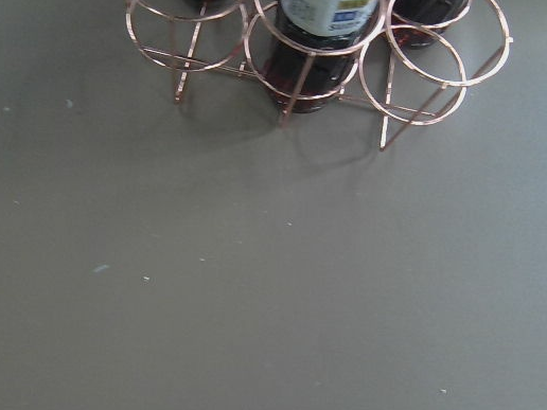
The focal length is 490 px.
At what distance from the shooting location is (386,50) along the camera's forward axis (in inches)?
17.80

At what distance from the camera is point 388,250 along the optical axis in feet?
1.31

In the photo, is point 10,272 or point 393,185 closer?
point 10,272

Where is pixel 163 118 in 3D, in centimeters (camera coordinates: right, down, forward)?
(-8.9, -7.0, 40.2)

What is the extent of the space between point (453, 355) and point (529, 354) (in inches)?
2.61

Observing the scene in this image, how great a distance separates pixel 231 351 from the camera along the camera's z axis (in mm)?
361

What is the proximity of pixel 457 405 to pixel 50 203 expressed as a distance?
1.131 ft

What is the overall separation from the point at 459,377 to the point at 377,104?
0.745 ft

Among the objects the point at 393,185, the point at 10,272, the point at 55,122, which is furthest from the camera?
the point at 393,185

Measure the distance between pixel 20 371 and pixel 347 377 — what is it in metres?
0.23

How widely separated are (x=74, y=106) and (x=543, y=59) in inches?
16.96

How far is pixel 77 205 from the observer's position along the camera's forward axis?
0.37 metres

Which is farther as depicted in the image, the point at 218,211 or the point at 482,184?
the point at 482,184

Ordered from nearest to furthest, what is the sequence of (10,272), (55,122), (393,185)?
(10,272) → (55,122) → (393,185)

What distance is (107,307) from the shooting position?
0.36 metres

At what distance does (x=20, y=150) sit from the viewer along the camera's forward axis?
37.7 centimetres

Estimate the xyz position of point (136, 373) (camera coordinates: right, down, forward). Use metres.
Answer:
(-0.097, 0.119, 0.347)

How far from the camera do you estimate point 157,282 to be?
1.201 feet

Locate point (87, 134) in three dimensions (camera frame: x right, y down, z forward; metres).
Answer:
(-0.146, -0.056, 0.388)

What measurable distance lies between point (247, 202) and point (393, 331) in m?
0.15

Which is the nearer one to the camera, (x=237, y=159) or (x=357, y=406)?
(x=357, y=406)

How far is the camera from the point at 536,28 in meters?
0.48

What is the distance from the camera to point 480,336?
393mm
